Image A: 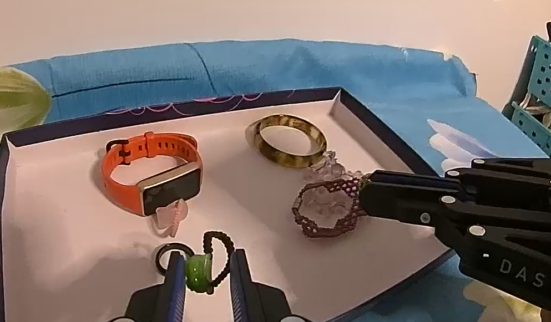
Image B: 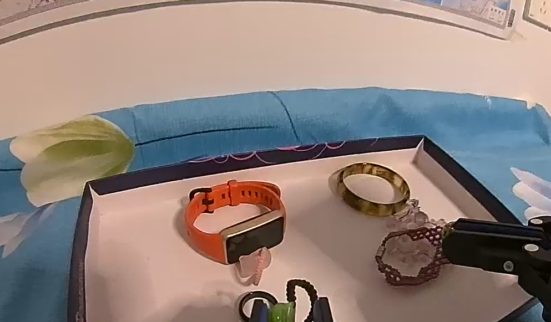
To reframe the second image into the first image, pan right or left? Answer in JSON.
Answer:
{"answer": "right"}
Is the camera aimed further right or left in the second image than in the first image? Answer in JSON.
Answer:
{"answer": "left"}
